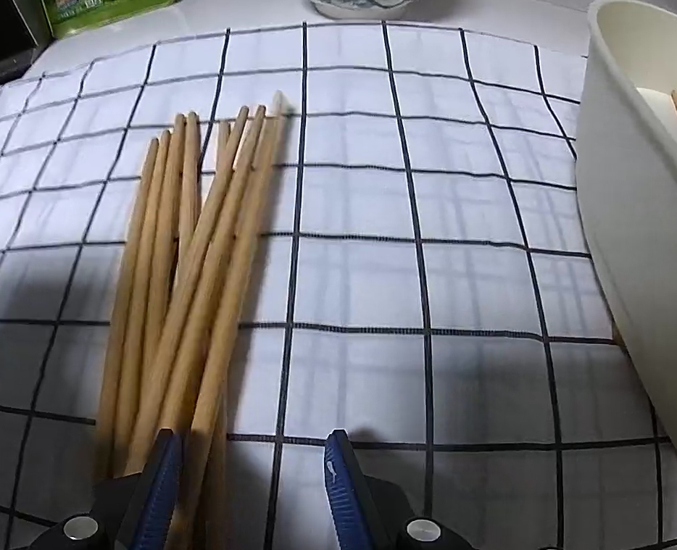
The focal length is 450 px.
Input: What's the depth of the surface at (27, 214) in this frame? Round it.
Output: 19 centimetres
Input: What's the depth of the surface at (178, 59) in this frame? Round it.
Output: 24 centimetres
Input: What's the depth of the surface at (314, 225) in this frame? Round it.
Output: 18 centimetres
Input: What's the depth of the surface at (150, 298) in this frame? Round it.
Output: 15 centimetres
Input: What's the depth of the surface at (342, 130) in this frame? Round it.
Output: 21 centimetres
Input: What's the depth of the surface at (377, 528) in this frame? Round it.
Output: 7 centimetres
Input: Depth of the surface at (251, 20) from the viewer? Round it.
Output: 30 centimetres
